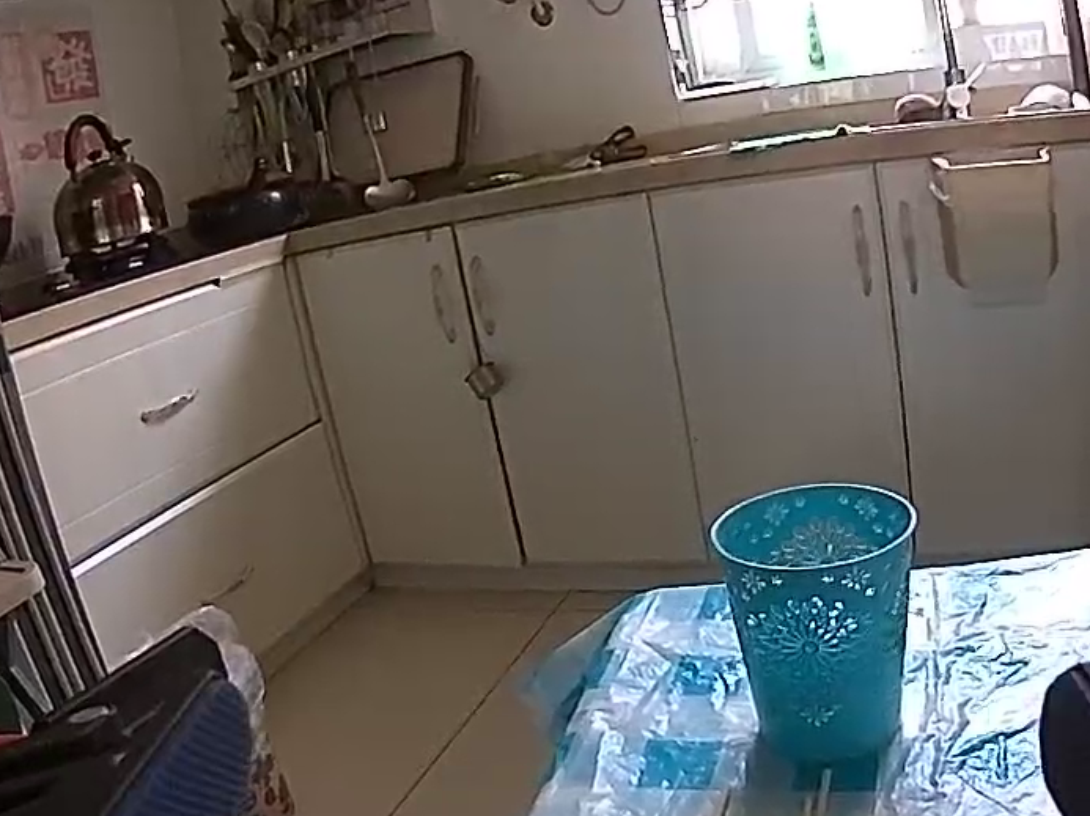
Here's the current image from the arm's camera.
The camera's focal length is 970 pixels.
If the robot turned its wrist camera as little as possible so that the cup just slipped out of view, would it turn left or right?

left

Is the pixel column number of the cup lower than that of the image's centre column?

no

